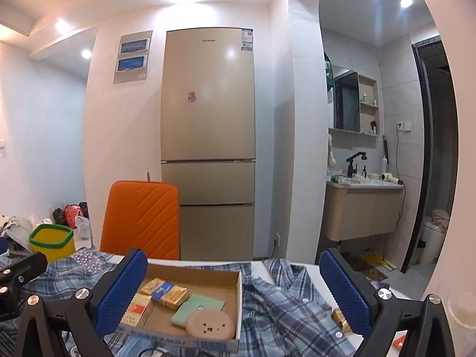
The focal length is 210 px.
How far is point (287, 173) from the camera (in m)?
1.310
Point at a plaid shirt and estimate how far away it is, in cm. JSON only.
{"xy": [291, 354], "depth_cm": 22.4}
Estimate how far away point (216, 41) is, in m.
0.950
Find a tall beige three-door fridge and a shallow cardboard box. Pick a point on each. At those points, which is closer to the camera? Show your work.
Tall beige three-door fridge: pixel (209, 67), depth: about 98.1 cm
Shallow cardboard box: pixel (220, 285), depth: about 40.9 cm
Compare the depths: 40.9 < 98.1
Answer: shallow cardboard box
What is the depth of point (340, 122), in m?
1.533
